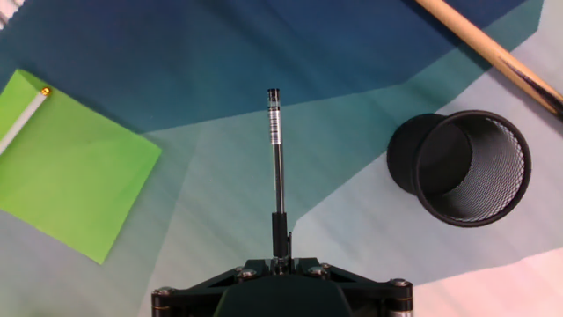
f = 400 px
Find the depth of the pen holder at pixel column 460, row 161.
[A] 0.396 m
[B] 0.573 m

[A]

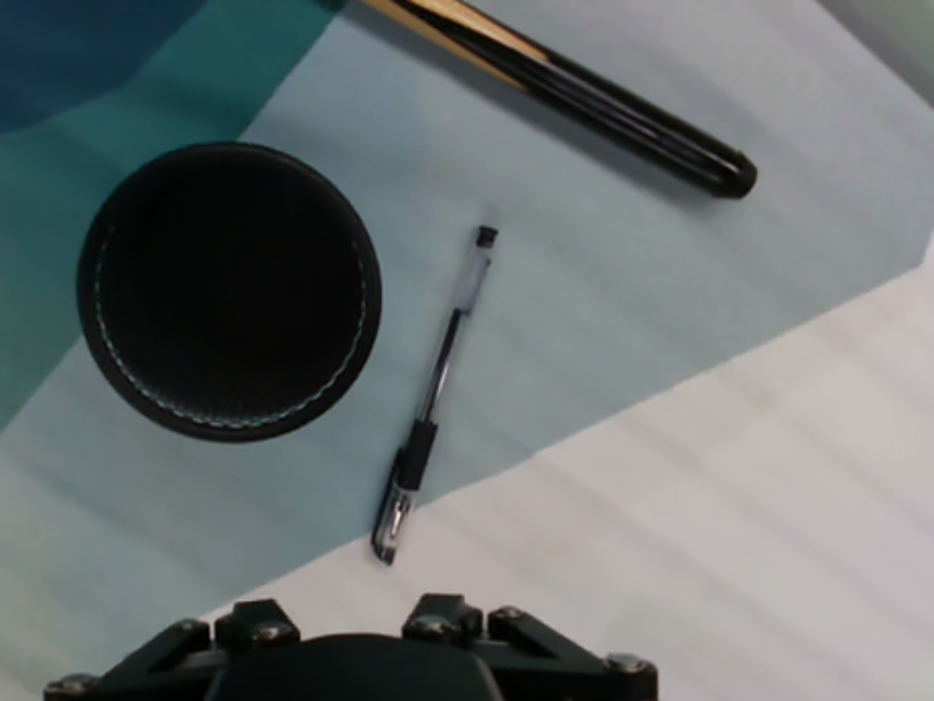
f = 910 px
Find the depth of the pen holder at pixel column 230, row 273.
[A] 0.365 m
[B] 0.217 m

[A]

